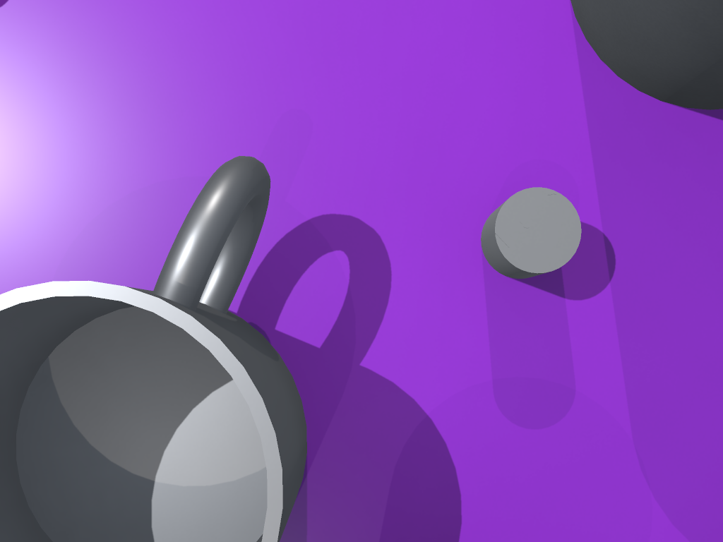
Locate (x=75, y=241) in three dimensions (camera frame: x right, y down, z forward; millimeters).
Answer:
(-80, -8, 264)

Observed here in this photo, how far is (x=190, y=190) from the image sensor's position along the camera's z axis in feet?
0.867

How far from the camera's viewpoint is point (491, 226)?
0.243 m

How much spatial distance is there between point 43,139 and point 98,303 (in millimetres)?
68

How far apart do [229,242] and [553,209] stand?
82 millimetres

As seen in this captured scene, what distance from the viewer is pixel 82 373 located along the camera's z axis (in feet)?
0.845

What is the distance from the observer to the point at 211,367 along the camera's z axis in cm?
25.7

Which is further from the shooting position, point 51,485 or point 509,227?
point 51,485

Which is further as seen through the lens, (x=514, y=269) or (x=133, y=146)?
(x=133, y=146)

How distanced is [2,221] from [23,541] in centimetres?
8.7

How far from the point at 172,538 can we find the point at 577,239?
13.4 cm

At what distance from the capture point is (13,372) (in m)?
0.239

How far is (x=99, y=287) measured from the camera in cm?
18.4

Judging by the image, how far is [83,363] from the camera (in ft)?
0.845

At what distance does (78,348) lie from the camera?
0.258 meters

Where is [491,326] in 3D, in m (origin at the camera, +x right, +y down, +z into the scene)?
(0.036, 0.015, 0.262)

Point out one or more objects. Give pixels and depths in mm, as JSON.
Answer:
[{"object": "mug", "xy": [152, 396], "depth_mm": 257}]
